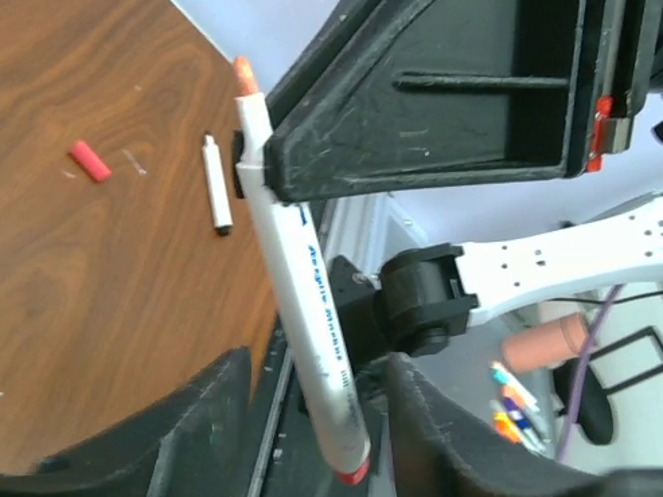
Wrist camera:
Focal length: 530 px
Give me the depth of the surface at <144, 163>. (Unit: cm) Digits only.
44.3
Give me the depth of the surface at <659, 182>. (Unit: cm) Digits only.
68.2
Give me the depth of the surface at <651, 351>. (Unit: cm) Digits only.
196.9
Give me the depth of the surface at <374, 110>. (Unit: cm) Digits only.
11.3
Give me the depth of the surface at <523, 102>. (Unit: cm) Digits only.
13.4
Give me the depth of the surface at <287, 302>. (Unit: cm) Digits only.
12.0
